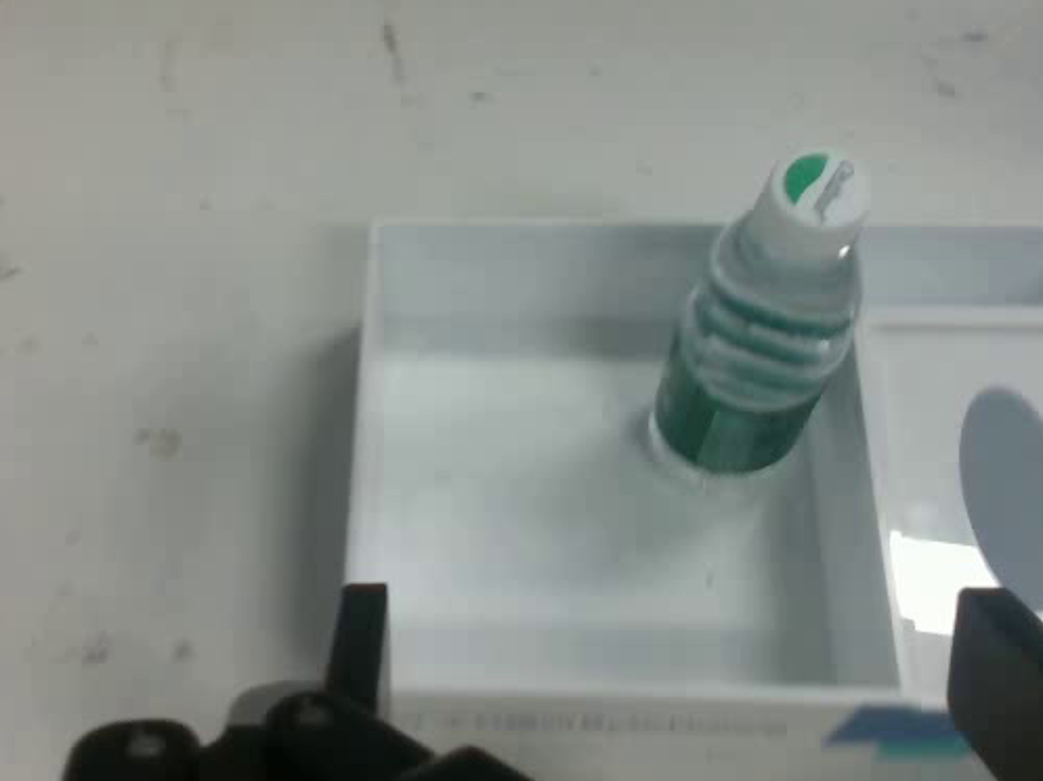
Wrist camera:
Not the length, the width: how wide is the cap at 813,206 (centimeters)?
Just about 3.2 cm.
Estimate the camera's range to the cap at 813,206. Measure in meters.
Depth: 0.406 m.
